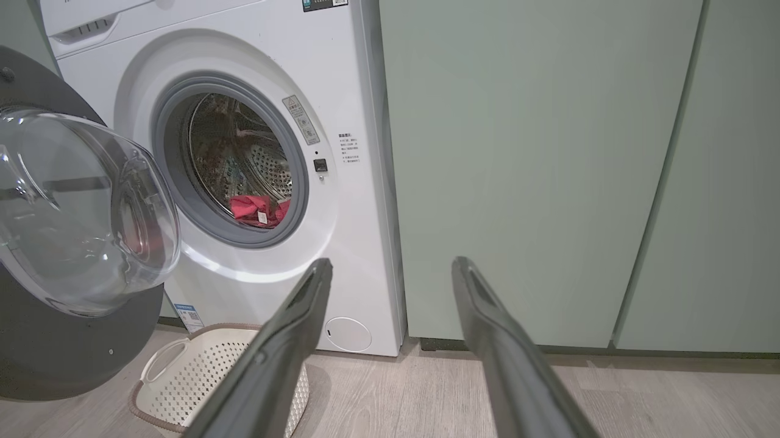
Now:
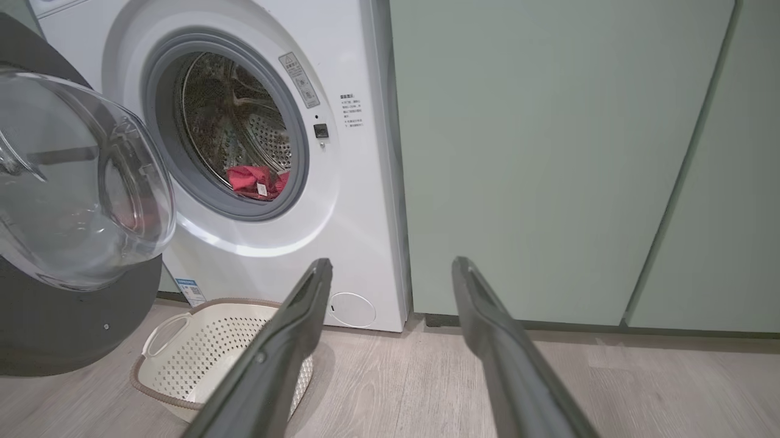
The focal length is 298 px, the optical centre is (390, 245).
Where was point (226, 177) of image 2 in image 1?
[228, 206]
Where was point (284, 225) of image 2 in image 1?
[283, 252]
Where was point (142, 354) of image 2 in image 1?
[141, 379]
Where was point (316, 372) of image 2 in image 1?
[312, 398]
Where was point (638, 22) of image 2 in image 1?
[607, 71]
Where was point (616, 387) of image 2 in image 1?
[607, 409]
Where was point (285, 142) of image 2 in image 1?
[285, 171]
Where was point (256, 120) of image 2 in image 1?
[258, 151]
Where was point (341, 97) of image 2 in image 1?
[339, 136]
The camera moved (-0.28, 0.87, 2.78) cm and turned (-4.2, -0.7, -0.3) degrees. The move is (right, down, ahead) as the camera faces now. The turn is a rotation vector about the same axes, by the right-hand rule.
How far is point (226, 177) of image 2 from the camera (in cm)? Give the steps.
In image 1: (228, 206)
Lens distortion: small
Corrected for the turn = (228, 206) rotated by (4.2, 0.7, 0.3) degrees = (231, 183)
Parallax in y = 183 - 177 = 6 px, too small to triangulate
Depth by eye ≈ 70.1 cm
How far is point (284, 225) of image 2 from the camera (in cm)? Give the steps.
In image 1: (283, 252)
Lens distortion: small
Corrected for the turn = (283, 252) rotated by (4.2, 0.7, 0.3) degrees = (287, 230)
Parallax in y = 230 - 225 = 5 px, too small to triangulate
Depth by eye ≈ 63.6 cm
